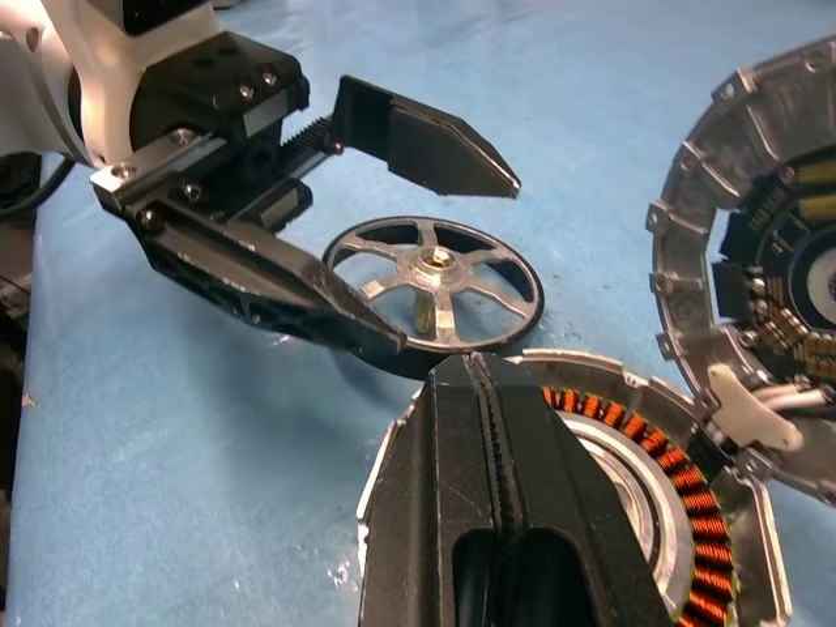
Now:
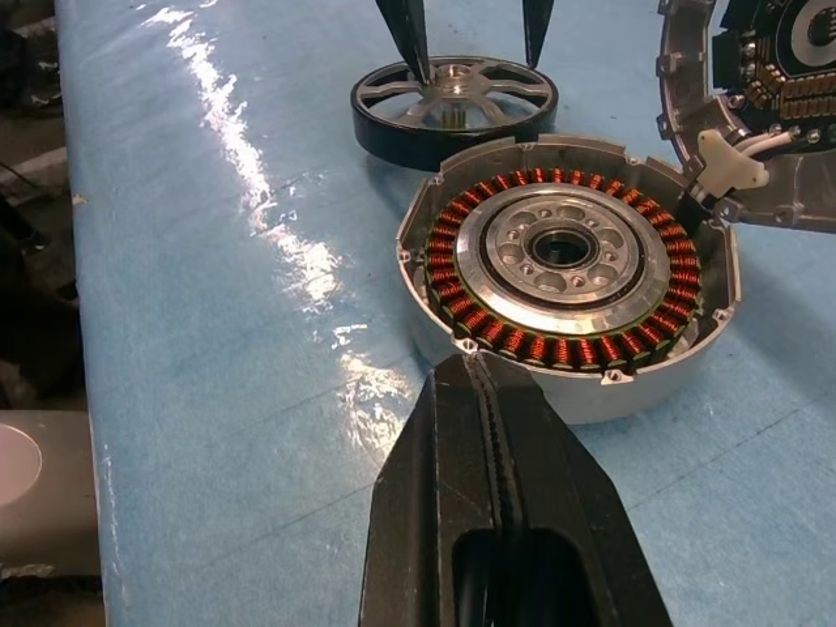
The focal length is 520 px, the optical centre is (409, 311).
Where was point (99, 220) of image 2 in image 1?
[45, 430]
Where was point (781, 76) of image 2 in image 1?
[802, 326]
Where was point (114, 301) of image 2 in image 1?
[45, 547]
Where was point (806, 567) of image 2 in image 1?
out of view
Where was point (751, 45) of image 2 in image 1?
[759, 281]
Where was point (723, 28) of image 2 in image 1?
[722, 254]
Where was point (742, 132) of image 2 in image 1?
[762, 375]
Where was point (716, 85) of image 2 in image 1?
[722, 314]
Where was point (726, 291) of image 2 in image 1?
[771, 590]
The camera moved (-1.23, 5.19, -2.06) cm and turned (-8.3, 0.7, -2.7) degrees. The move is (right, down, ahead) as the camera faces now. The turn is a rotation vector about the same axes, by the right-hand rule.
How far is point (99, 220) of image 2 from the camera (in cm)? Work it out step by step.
Same point in image 1: (45, 430)
Lens distortion: small
Without the rotation = (45, 430) rotated by (8.3, -0.7, 2.7) degrees = (39, 336)
Shift in y = 336 - 220 = 116 px
Pixels from centre = 336 - 311 = 25 px
Depth = (focal length · move down - pixels from centre · move ahead) / shift = (520 · 5.19 - 25 · (-2.06)) / 116 = (2698.8 - (-51.5)) / 116 = 2750.3 / 116 = 23.7 cm
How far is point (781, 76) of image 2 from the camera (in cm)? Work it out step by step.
Same point in image 1: (802, 326)
Lens distortion: small
Without the rotation = (802, 326) rotated by (8.3, -0.7, 2.7) degrees = (794, 269)
Shift in y = 269 - 76 = 193 px
Pixels from centre = 269 - 311 = -42 px
Depth = (focal length · move down - pixels from centre · move ahead) / shift = (520 · 5.19 - (-42) · (-2.06)) / 193 = (2698.8 - 86.52) / 193 = 2612.28 / 193 = 13.5 cm
